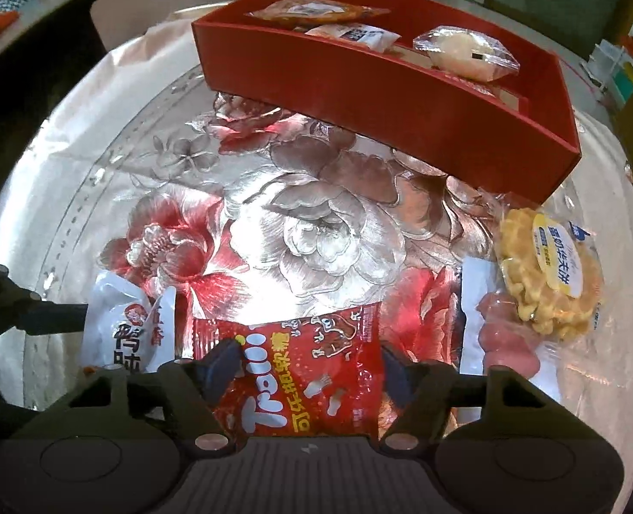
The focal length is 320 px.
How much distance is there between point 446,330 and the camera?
0.161 meters

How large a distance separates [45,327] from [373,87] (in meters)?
0.231

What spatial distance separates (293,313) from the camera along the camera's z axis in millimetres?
167

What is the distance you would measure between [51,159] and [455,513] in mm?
355

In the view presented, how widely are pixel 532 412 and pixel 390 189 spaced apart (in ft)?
0.532

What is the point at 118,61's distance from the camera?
26.2 centimetres

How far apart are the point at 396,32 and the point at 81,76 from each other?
1.234 ft

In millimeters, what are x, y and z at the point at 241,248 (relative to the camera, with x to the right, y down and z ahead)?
(-43, -5, 181)

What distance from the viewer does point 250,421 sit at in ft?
0.390

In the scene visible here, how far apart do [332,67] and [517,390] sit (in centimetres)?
19.4

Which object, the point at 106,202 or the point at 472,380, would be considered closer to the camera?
the point at 472,380

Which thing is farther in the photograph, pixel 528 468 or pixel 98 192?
pixel 98 192

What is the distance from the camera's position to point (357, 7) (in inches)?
9.38

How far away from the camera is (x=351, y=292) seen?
6.71 inches

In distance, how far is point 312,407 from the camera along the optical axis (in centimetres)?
12.0

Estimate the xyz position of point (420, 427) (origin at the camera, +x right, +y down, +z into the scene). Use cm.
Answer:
(2.3, 3.6, 6.0)

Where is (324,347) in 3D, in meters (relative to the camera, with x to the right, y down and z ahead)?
(0.003, 0.037, 0.127)

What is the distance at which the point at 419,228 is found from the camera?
0.612ft

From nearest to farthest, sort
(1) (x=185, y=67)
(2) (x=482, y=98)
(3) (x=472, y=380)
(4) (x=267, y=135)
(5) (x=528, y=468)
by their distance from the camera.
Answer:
(5) (x=528, y=468) → (3) (x=472, y=380) → (2) (x=482, y=98) → (4) (x=267, y=135) → (1) (x=185, y=67)

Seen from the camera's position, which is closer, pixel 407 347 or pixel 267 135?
pixel 407 347

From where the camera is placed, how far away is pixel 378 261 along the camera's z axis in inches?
6.99

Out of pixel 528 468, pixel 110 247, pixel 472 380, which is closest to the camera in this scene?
pixel 528 468

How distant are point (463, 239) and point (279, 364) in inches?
5.23
